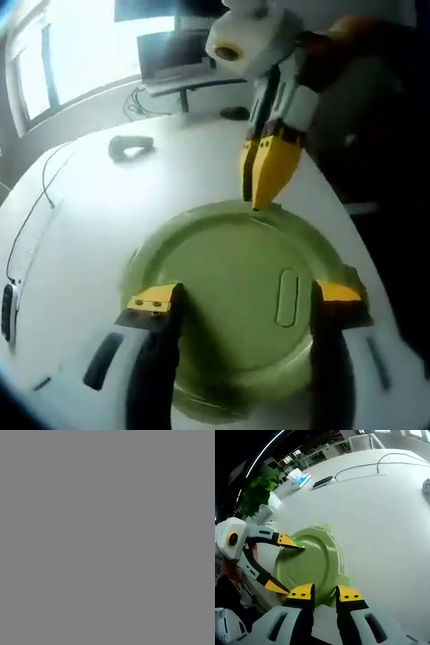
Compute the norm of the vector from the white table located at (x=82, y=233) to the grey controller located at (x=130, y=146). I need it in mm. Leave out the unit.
261
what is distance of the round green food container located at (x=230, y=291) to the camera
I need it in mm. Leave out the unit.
123
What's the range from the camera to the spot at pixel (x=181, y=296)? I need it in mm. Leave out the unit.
119
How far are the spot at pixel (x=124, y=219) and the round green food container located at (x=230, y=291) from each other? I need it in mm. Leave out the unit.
227
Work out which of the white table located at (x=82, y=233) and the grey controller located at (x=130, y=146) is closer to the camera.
white table
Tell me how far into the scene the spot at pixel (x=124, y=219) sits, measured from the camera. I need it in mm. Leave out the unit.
282
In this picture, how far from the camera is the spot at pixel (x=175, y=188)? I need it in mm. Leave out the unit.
320
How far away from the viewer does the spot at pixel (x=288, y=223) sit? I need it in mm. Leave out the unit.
150
